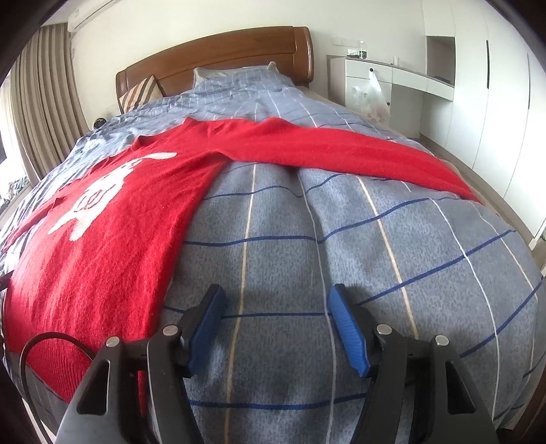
Is the spot at (226,93) or is the spot at (289,62) the farther one from the camera? Answer: The spot at (289,62).
How far is the spot at (209,407) from where the picture was taken? Answer: 6.8 centimetres.
Compute the norm of the vector from the spot at (168,234) to the spot at (281,286). Answer: 8.6 centimetres.
In this image, is the spot at (168,234) over 7 centimetres away from the camera? Answer: Yes.
Figure out whether the spot at (210,59) or the spot at (281,286) is nearer the camera. Answer: The spot at (281,286).
